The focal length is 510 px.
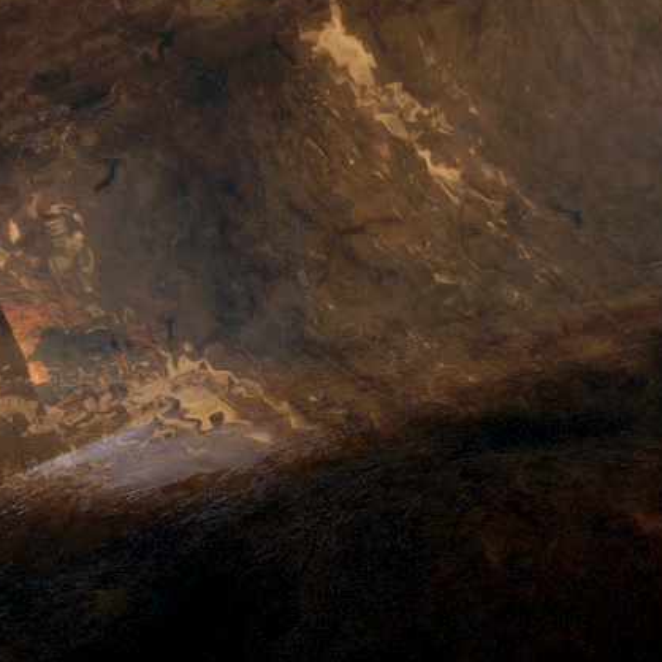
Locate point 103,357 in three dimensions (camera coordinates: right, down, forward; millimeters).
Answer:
(-6174, 799, 14171)

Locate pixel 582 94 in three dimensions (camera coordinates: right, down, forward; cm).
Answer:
(450, -416, 936)

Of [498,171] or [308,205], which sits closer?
[308,205]

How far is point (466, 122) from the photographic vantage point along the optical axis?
338 inches

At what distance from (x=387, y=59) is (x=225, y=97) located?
263cm

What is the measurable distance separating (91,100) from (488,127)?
253 inches

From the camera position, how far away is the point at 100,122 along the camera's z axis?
352 inches

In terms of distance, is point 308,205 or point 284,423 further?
point 308,205

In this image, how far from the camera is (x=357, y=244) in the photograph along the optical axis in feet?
24.0

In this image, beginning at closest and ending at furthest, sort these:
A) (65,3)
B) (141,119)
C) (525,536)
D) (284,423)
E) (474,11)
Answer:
(525,536) → (284,423) → (65,3) → (474,11) → (141,119)

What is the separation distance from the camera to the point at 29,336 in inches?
542

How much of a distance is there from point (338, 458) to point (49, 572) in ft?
4.95

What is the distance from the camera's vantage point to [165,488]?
3021 mm

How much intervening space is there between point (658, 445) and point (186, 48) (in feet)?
24.9

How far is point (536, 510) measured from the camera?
155 cm

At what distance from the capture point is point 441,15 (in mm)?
7647

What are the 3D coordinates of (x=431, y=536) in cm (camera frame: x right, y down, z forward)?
(34, 69, 161)

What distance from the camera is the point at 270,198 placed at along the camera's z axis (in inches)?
351

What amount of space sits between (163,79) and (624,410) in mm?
8041

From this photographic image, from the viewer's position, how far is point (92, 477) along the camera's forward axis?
3.48m

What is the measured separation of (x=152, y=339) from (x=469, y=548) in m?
13.1

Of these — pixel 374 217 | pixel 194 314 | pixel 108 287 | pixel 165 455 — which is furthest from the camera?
pixel 108 287

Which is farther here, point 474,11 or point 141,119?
point 141,119
